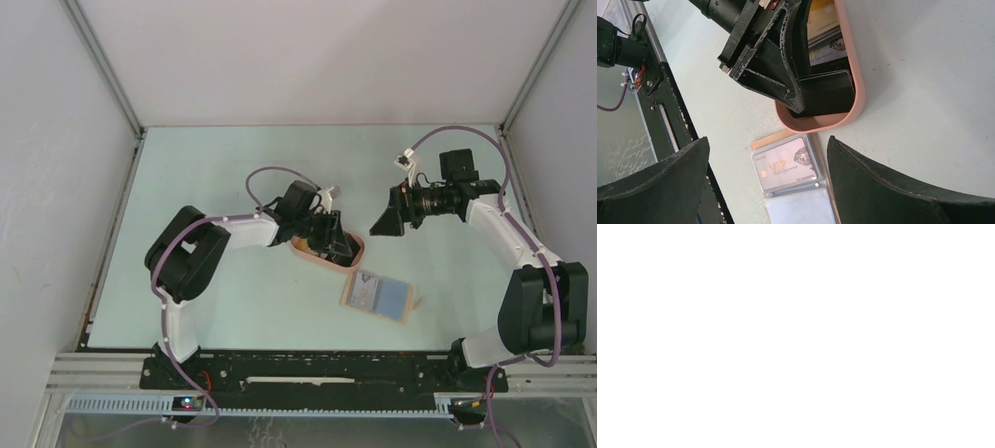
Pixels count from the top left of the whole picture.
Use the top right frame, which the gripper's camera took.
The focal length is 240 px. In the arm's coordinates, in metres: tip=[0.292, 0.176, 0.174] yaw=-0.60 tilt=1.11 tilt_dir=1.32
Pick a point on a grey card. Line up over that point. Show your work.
Grey card: at (790, 169)
Spot straight below the gripper: (846, 143)
Offset right in the picture ≈ -0.070 m
Offset up in the picture ≈ -0.034 m
Picture right, in the arm's axes = (cos(yaw), sin(yaw)) = (cos(-0.60), sin(-0.60)) = (0.825, -0.565)
Picture up, in the arm's axes = (-sin(yaw), cos(yaw)) = (0.565, 0.825)
Move = offset right × picture right + offset up × picture up = -0.070 × (0.825, -0.565) + (-0.034) × (0.565, 0.825) = (-0.077, 0.011) m
New position = tip + move = (0.292, 0.176) + (-0.077, 0.011) = (0.215, 0.187) m
Distance to move = √((-0.077)² + 0.011²) = 0.078 m
Lined up before moving (within 0.02 m)? 0.078 ≥ 0.02, so no
